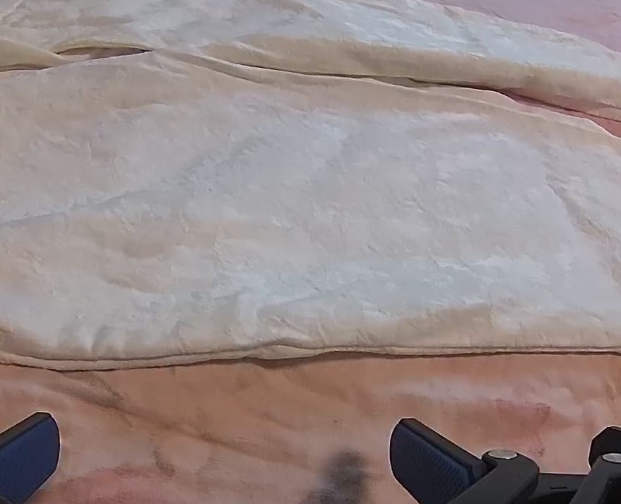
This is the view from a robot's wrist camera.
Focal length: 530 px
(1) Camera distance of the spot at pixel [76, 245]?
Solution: 21 centimeters
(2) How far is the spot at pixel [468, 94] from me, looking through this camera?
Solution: 37 centimeters
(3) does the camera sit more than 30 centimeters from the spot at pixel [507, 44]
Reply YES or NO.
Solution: YES
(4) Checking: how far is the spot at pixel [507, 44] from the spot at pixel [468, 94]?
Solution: 16 centimeters
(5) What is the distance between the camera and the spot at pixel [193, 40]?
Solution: 34 centimeters
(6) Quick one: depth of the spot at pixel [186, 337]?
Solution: 19 centimeters
